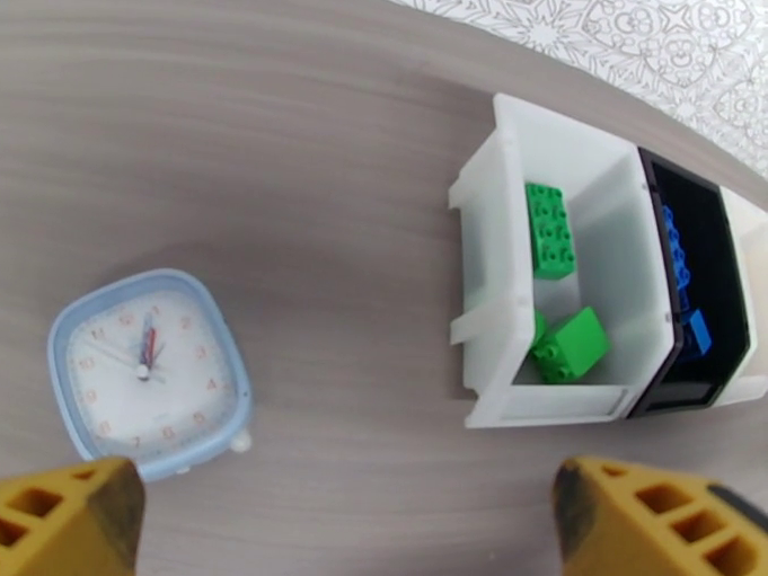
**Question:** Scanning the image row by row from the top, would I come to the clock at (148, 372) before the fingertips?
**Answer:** Yes

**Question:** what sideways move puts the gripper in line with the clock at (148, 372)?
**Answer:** Left by 8.8 cm

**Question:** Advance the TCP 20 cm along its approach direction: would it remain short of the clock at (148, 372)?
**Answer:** No

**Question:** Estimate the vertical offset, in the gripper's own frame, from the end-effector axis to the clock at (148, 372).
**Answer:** Down by 5.0 cm

